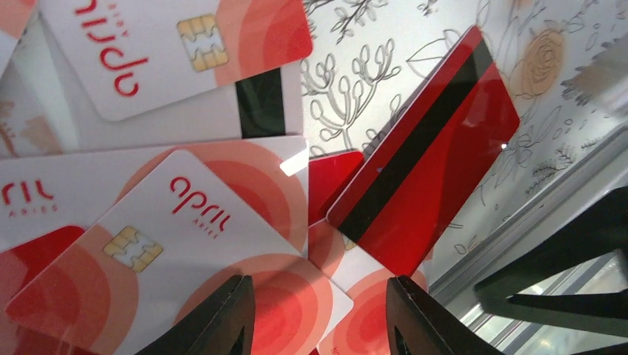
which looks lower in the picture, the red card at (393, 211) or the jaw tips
The jaw tips.

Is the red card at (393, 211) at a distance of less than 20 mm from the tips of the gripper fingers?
No.

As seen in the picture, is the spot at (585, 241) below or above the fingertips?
Above.

